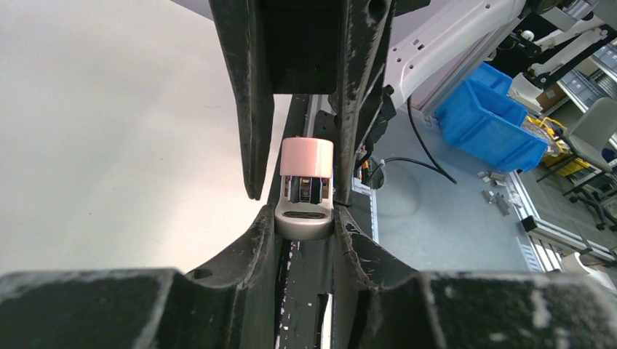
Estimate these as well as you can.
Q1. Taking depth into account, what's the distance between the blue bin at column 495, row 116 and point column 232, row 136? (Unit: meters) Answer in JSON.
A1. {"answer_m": 0.546}

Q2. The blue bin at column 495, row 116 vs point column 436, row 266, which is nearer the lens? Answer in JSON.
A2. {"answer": "point column 436, row 266"}

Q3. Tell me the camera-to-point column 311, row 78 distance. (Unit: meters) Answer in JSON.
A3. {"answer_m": 0.182}

